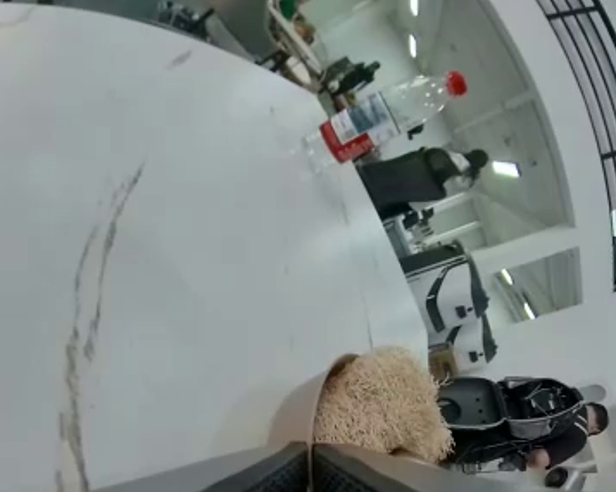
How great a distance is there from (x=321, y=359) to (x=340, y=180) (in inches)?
13.97

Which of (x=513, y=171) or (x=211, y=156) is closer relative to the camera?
(x=211, y=156)

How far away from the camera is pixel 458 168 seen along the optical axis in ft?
5.34

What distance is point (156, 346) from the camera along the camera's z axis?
100 mm

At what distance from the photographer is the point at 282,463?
0.245 feet

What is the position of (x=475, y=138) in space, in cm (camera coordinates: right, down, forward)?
(300.5, -210.1, 438.3)

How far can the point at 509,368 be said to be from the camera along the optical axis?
80.14 inches

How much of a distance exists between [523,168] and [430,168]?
2.71 metres

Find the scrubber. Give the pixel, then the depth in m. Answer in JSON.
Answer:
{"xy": [377, 403], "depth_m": 0.116}

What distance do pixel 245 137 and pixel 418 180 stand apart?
5.347ft

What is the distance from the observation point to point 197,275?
139 mm

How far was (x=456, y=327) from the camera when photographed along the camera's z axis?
6.884 ft

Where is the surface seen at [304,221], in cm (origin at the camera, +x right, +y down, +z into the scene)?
(-0.4, -2.6, 28.4)

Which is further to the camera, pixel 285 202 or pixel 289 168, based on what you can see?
pixel 289 168

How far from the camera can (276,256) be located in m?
0.21

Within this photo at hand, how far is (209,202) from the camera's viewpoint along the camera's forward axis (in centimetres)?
17.3

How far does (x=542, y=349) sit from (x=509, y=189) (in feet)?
9.12

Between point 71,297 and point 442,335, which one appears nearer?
point 71,297
